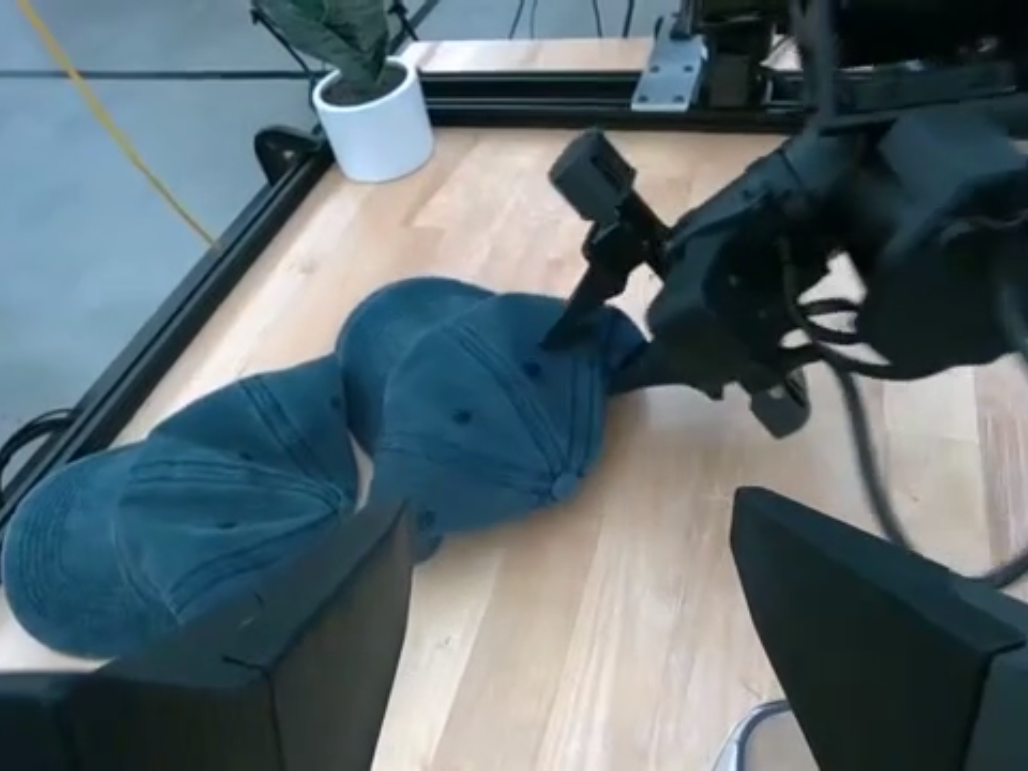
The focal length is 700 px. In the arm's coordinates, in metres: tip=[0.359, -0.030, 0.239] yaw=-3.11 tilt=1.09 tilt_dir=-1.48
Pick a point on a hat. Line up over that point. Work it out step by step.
Hat: at (155, 532)
Where the gripper would land: below the picture
Error right in the picture ≈ -0.213 m
Error up in the picture ≈ 0.126 m
Picture right, in the arm's axes = (cos(yaw), sin(yaw)) = (cos(-3.11), sin(-3.11)) = (-1.000, -0.032)
Picture up, in the arm's axes = (-sin(yaw), cos(yaw)) = (0.032, -1.000)
Move = error right × picture right + error up × picture up = -0.213 × (-1.000, -0.032) + 0.126 × (0.032, -1.000) = (0.217, -0.119) m
Target = tip + move = (0.359, -0.030) + (0.217, -0.119) = (0.576, -0.149) m
Distance to move = √(0.217² + (-0.119)²) = 0.247 m
Lined up before the move (within 0.02 m)? 0.247 ≥ 0.02, so no
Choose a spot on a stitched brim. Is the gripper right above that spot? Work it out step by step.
Stitched brim: at (78, 607)
Where the gripper would land: below the picture
Error right in the picture ≈ -0.264 m
Error up in the picture ≈ 0.101 m
Picture right, in the arm's axes = (cos(yaw), sin(yaw)) = (cos(-3.11), sin(-3.11)) = (-1.000, -0.032)
Picture up, in the arm's axes = (-sin(yaw), cos(yaw)) = (0.032, -1.000)
Move = error right × picture right + error up × picture up = -0.264 × (-1.000, -0.032) + 0.101 × (0.032, -1.000) = (0.267, -0.093) m
Target = tip + move = (0.359, -0.030) + (0.267, -0.093) = (0.626, -0.123) m
Distance to move = √(0.267² + (-0.093)²) = 0.283 m
Lined up (within 0.02 m)? 0.283 ≥ 0.02, so no
